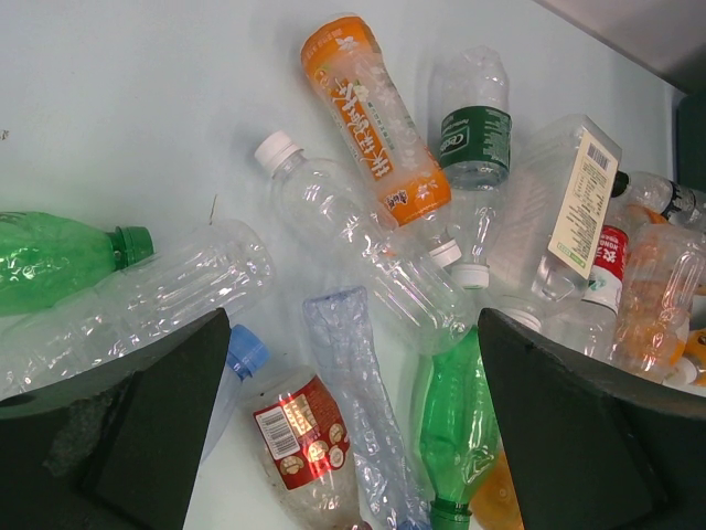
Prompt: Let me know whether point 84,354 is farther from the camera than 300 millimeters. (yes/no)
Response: no

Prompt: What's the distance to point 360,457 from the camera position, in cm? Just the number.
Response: 30.4

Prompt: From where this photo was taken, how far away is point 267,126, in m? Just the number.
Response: 0.357

